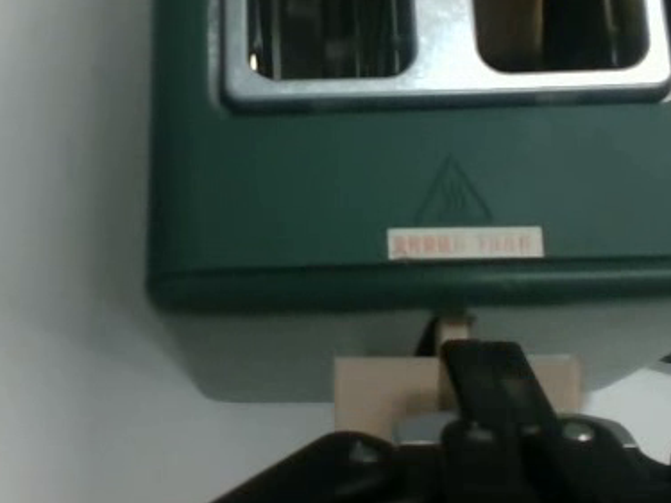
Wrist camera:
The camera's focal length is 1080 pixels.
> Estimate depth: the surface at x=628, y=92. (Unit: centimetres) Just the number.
22.4
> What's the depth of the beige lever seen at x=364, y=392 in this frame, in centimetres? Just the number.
21.8
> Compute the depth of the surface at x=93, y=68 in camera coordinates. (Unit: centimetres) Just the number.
39.4
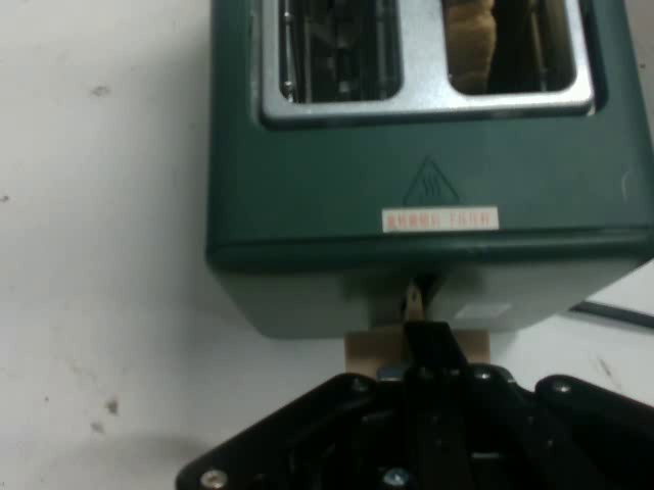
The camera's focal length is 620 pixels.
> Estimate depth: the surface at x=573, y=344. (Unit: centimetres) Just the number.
31.0
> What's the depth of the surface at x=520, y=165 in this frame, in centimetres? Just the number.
16.8
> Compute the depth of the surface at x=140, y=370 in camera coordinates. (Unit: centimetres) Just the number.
31.3
